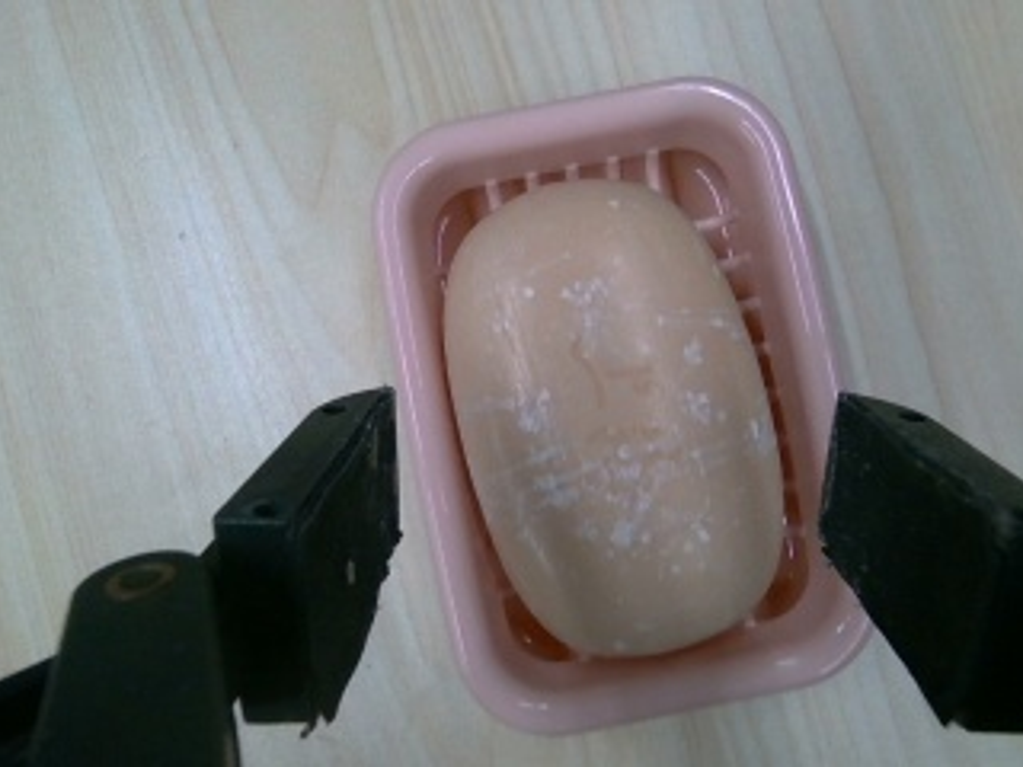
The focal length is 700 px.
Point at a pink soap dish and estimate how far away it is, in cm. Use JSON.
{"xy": [682, 135], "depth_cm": 14.1}
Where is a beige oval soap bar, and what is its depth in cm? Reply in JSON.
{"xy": [612, 407], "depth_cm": 12.5}
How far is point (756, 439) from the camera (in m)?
0.128
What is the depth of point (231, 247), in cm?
17.0
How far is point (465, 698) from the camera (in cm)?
16.7
